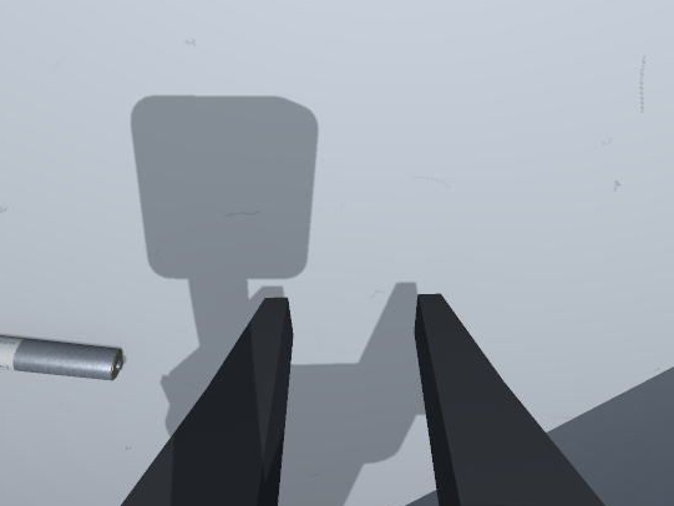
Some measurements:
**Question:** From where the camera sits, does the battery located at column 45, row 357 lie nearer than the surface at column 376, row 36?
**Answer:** nope

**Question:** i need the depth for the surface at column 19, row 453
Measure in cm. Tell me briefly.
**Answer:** Roughly 20.7 centimetres.

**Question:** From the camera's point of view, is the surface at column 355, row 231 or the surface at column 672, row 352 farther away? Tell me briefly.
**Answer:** The surface at column 672, row 352, it's more distant.

